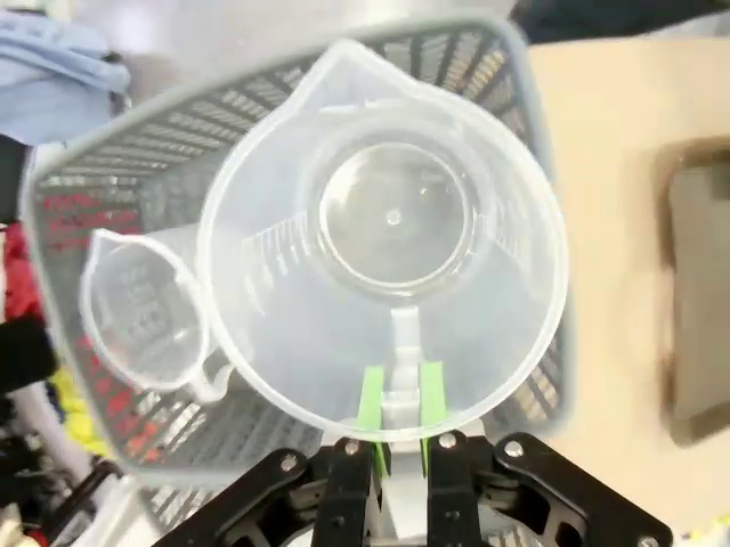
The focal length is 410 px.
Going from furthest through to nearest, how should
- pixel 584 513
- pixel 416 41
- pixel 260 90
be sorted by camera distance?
1. pixel 260 90
2. pixel 416 41
3. pixel 584 513

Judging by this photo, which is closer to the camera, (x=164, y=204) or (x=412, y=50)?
(x=412, y=50)

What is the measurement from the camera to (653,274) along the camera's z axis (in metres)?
0.295

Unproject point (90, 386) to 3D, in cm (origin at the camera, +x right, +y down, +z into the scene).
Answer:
(-19.1, 7.3, 23.3)

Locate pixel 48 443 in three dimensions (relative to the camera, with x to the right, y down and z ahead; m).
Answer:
(-1.724, 0.878, 1.620)

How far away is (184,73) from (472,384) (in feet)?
4.632

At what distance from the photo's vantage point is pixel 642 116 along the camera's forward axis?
0.264m

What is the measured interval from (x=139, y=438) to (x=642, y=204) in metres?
0.436

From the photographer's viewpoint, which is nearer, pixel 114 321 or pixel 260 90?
pixel 260 90

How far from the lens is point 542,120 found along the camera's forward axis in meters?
0.163

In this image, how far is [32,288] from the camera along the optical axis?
1.072 m

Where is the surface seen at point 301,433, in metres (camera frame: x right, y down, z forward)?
(-0.045, 0.103, 0.264)

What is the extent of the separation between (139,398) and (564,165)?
374mm

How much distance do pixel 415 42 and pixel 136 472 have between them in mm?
319

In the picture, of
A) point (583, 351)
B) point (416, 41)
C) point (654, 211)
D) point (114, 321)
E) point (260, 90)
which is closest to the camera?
point (416, 41)

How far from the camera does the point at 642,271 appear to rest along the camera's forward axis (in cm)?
29.6

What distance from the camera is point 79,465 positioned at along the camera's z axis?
5.295 feet

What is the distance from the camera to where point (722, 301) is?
0.942ft

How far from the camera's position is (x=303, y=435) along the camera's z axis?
26.0cm

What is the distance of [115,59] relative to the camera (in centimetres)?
102.7

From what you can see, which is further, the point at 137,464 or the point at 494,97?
the point at 137,464

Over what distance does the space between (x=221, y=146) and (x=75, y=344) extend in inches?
7.15

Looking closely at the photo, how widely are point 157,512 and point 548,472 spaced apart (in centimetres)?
31.7
